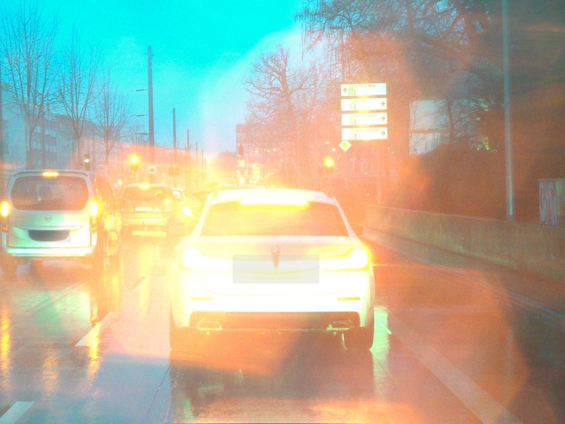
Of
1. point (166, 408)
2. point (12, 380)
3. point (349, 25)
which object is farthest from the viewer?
point (349, 25)

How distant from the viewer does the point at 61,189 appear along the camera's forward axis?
66.2 feet

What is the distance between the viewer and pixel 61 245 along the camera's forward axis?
20220mm

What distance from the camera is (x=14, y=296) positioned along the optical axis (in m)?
20.2

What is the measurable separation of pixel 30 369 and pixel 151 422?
10717 mm

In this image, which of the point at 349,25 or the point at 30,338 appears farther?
the point at 349,25

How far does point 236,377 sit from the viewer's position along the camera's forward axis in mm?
9960

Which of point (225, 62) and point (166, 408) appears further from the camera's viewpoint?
point (225, 62)

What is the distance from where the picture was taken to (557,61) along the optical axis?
60.5ft

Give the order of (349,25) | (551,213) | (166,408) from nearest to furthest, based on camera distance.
(166,408), (551,213), (349,25)

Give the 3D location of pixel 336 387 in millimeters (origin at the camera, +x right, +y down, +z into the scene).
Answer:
(444, 1437, 10016)

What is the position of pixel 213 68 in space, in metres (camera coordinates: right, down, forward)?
(-2.66, -5.51, 46.64)

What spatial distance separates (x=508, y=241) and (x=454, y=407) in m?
11.5

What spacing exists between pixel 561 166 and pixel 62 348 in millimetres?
11113

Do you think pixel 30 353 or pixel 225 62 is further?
pixel 225 62

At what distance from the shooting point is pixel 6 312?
2011cm

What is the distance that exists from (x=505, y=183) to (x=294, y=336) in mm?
19094

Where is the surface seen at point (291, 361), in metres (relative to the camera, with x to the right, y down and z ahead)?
(0.07, 1.23, 9.99)

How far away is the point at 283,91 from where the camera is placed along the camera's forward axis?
1844 inches

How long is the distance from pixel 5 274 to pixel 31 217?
1047 mm

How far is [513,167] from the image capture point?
27.5 meters

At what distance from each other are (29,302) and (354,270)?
11206mm

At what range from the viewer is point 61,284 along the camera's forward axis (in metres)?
20.2
